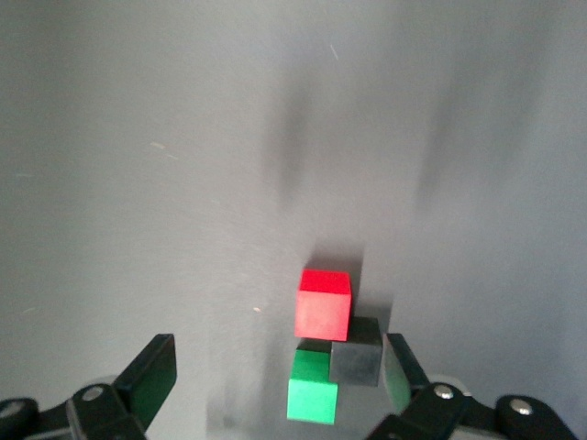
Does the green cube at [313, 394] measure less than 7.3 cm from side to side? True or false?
true

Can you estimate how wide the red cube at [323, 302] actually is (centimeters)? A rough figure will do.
3 cm

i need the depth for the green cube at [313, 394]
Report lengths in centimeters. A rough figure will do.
23 cm

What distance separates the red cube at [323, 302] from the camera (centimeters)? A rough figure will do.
22 cm

